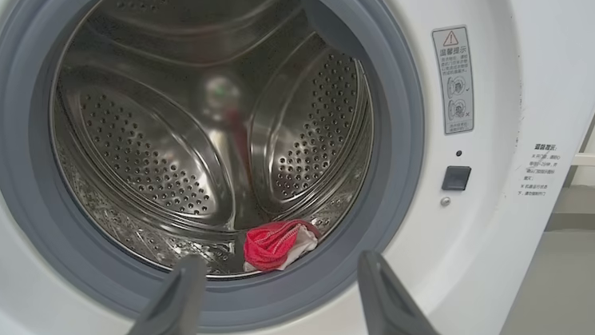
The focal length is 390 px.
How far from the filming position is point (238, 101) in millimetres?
612

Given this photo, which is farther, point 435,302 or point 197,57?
point 197,57

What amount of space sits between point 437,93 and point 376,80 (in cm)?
4.6

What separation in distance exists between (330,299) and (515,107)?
0.218 meters

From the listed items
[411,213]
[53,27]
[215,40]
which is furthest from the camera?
[215,40]

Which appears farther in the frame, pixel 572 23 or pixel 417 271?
pixel 417 271

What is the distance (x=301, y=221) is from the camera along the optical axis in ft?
1.335

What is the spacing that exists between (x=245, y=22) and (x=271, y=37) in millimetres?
42

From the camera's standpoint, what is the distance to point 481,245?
339 millimetres

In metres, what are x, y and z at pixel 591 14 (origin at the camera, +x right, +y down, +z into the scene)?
(0.202, -0.105, 0.278)

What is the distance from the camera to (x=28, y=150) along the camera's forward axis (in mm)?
261

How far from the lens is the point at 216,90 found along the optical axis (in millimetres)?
601

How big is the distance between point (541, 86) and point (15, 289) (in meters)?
0.433

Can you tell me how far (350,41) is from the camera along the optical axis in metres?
0.294

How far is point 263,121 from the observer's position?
0.627m

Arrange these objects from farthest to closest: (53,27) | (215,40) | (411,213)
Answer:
(215,40) → (411,213) → (53,27)

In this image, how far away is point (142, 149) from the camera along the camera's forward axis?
23.74 inches

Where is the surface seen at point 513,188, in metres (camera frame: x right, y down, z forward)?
(0.175, 0.017, 0.322)

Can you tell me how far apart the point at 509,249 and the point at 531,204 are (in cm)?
4.4

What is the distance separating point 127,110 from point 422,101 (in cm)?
44.5

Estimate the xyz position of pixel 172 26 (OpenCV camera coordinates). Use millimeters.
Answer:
(-168, -189, 534)

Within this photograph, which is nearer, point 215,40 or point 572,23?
point 572,23

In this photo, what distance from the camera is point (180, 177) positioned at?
638mm
